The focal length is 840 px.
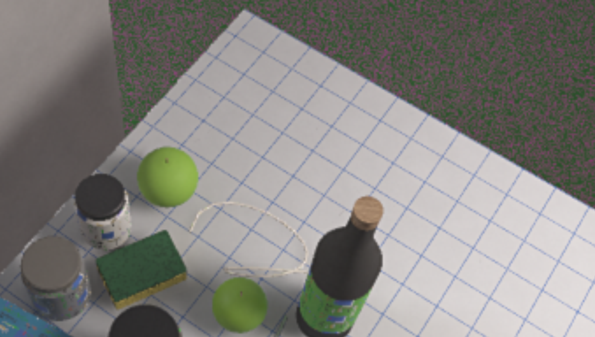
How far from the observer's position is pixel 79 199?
103.3 cm

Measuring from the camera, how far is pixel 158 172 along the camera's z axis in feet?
3.58

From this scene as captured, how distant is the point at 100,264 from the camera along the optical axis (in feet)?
3.48

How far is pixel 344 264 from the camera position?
899 mm

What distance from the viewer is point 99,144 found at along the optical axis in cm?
188.1

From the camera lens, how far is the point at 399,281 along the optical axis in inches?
44.66

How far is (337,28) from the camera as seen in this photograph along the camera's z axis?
2469 mm
